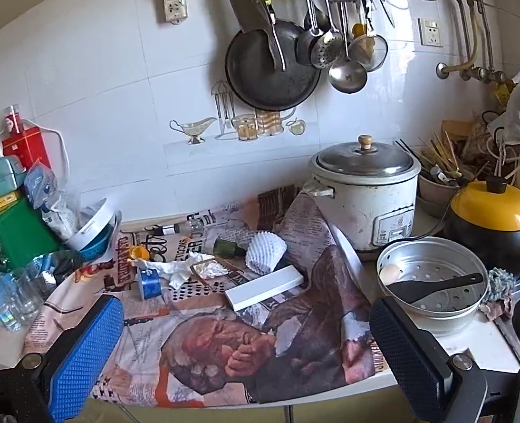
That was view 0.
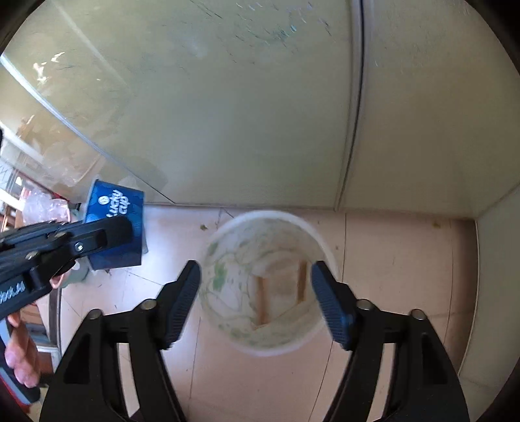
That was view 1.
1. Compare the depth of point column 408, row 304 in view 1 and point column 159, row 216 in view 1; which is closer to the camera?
Point column 408, row 304 in view 1.
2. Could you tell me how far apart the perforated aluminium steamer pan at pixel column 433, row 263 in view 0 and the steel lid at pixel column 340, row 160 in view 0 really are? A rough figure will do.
Approximately 12 inches.
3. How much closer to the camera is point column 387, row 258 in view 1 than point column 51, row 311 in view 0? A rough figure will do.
7 inches.
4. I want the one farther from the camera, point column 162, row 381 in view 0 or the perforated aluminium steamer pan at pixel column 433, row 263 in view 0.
The perforated aluminium steamer pan at pixel column 433, row 263 in view 0.
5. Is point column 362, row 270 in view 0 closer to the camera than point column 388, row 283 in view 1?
No.
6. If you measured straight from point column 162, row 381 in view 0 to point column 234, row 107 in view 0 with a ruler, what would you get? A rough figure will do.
Approximately 25 inches.
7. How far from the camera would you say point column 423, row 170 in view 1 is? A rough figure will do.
Approximately 8 inches.
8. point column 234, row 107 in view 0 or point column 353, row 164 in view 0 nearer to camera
Point column 353, row 164 in view 0.
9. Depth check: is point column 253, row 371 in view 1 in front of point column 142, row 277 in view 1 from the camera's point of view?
Yes.
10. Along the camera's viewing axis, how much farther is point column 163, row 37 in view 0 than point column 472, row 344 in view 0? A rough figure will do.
Approximately 11 inches.
